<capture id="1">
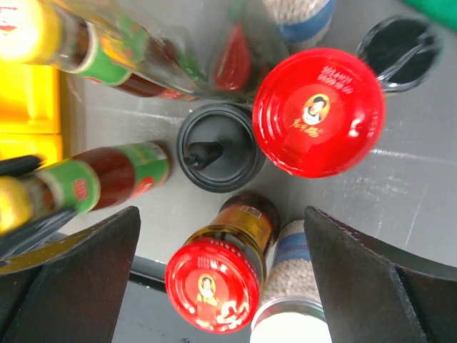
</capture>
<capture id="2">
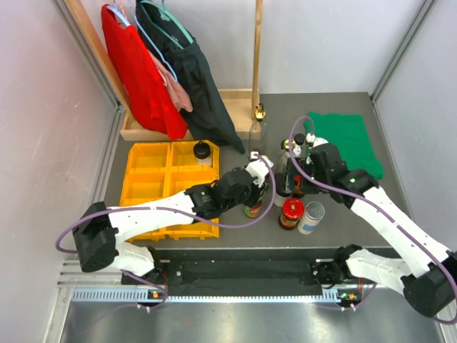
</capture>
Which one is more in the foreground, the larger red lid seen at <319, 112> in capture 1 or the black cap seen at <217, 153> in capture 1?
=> the larger red lid
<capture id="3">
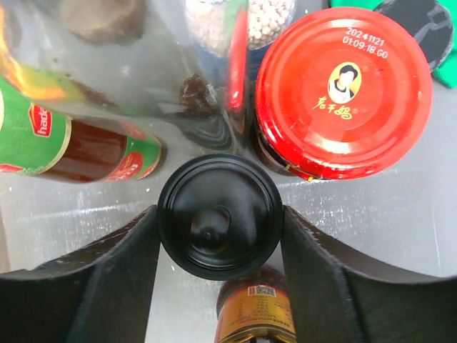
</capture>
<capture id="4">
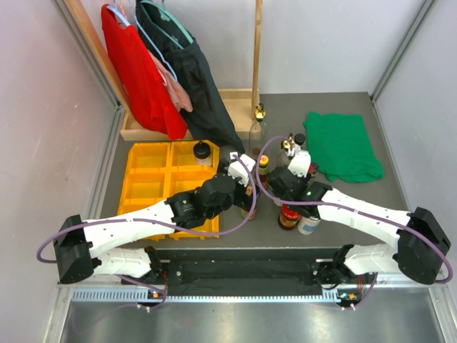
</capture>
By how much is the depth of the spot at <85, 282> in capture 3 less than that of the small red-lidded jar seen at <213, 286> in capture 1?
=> 4.3 in
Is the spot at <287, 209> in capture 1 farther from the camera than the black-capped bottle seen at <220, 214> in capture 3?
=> yes
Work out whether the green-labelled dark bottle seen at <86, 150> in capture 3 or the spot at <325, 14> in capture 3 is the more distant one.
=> the green-labelled dark bottle seen at <86, 150> in capture 3
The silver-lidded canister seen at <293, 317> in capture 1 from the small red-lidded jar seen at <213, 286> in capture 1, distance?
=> 2.1 in
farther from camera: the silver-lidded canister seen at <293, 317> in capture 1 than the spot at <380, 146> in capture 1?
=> no
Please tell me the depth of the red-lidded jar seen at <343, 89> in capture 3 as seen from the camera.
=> 4.1 in
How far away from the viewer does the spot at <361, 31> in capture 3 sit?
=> 4.1 in
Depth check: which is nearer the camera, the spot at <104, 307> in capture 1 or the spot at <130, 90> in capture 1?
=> the spot at <104, 307> in capture 1
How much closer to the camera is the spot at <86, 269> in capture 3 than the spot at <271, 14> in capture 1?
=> 3.1 in
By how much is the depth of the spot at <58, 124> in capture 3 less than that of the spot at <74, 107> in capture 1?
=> 9.2 in
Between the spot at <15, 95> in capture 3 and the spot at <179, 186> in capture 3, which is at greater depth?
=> the spot at <179, 186> in capture 3
